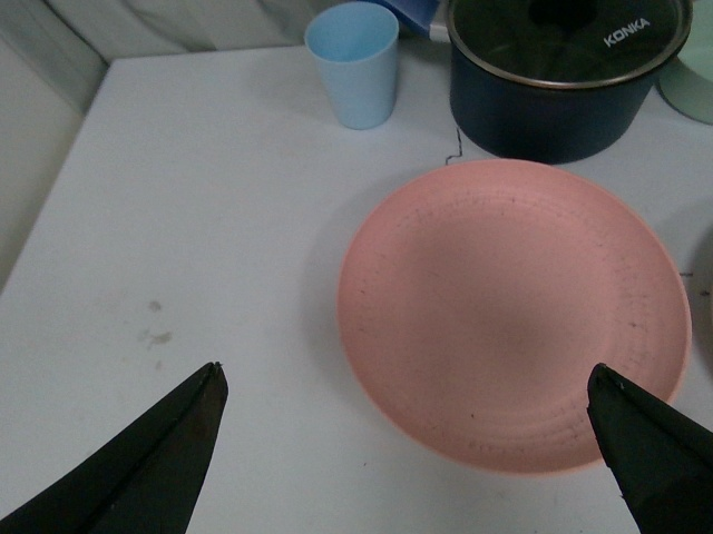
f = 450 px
Seen from the camera, point (220, 46) lies at a depth of 489 mm.
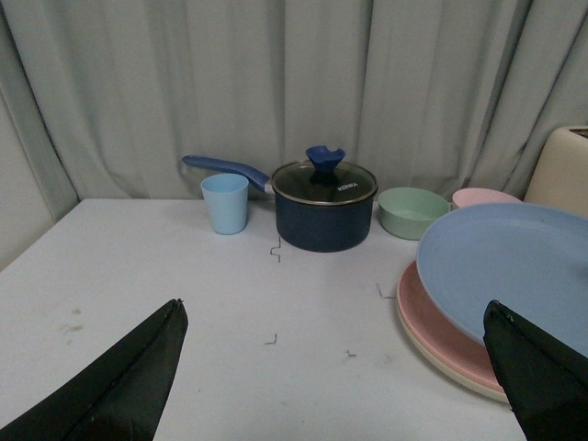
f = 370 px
Seen from the camera, point (144, 180) lies at a depth of 689 mm.
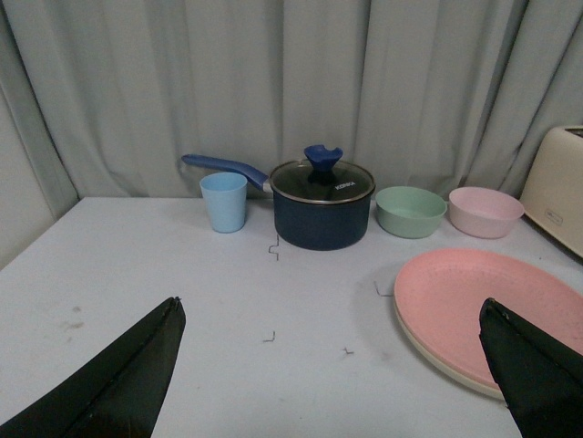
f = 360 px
Seen from the camera, point (208, 56) lies at a depth of 553 mm.
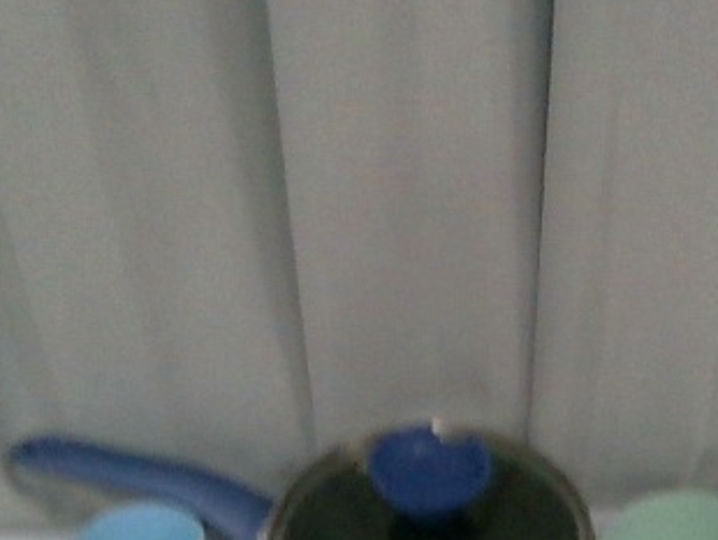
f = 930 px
Seen from the camera, point (251, 200) lies at a depth of 468 mm.
